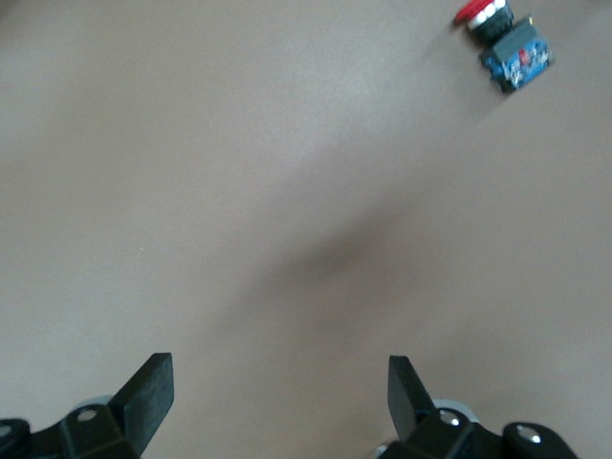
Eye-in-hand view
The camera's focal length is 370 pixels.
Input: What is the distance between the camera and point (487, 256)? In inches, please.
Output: The z-distance from the camera to point (487, 256) is 13.8 inches.
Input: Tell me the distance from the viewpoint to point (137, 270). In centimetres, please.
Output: The camera is separated from point (137, 270) by 38.3 centimetres.
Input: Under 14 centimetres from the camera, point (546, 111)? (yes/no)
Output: No
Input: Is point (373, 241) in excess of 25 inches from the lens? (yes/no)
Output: No
